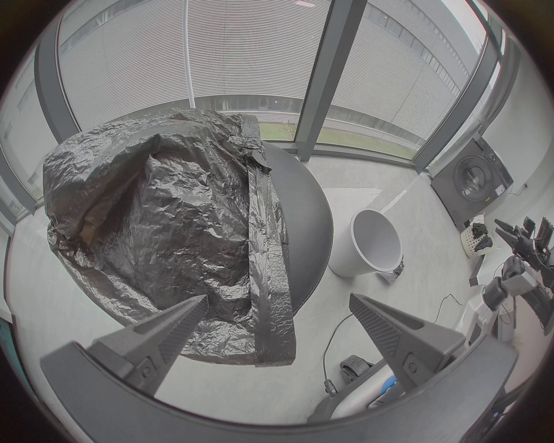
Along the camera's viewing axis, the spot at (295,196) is 187 mm out.
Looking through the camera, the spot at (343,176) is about 926 mm away.
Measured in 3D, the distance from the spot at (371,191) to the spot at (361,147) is 433 mm.
